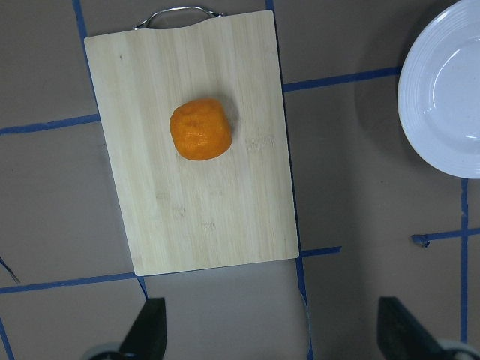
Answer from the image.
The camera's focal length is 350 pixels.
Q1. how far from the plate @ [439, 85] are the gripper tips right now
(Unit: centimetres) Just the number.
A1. 41.1

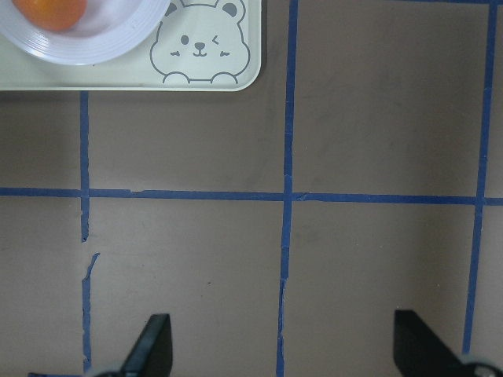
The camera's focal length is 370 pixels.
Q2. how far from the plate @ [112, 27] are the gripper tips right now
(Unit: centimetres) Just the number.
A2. 39.4

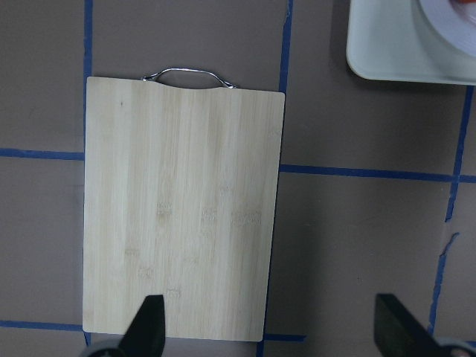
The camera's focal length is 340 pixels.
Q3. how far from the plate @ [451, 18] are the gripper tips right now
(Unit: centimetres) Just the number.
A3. 44.2

